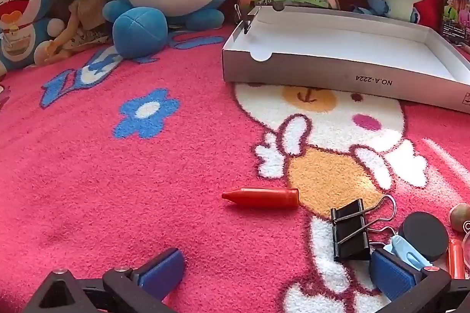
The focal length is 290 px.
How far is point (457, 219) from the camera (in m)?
0.159
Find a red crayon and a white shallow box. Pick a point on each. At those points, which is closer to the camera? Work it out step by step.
Red crayon: pixel (246, 196), depth ~ 16.6 cm
White shallow box: pixel (291, 46), depth ~ 33.8 cm
Compare the depths: 16.6 < 33.8
Answer: red crayon
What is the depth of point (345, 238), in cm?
15.1
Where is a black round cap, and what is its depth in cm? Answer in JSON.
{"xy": [421, 229], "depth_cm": 15.5}
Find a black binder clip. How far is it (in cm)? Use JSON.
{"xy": [351, 241], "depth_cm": 14.8}
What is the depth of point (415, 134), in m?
0.229
